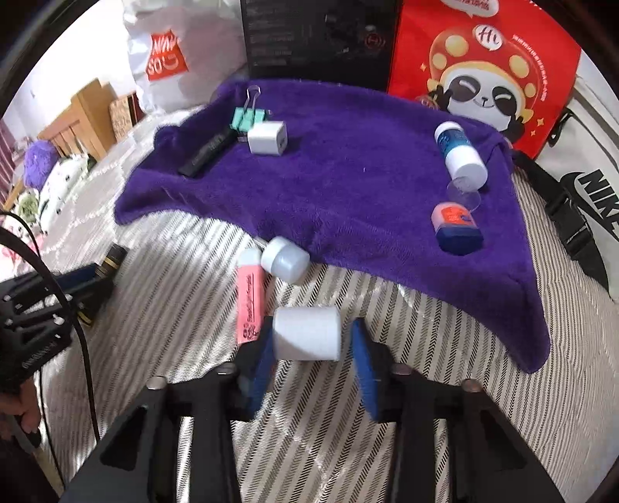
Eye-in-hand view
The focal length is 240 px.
After rotating the picture half a turn, is the blue-white bottle near column 459, row 153 on the left or right of the white cap near column 306, row 337?
Options: right | left
left
If someone blew on the pink-blue eraser from the side facing the middle of the photo, which way would it drift in the image, right or left?
Options: right | left
right
Using pixel coordinates with the origin at the top-left corner, does the blue-white bottle near column 459, row 153 have a smaller x value than the white cap near column 306, row 337?
Options: yes | no
no
If the left and right halves of the photo were swapped, would the pink-blue eraser end up in the right half?
Options: no | yes
no
Scrolling through this picture from its upper end, which of the pink-blue eraser or the white cap near column 306, row 337 do you come across first?
Options: the pink-blue eraser | the white cap
the pink-blue eraser
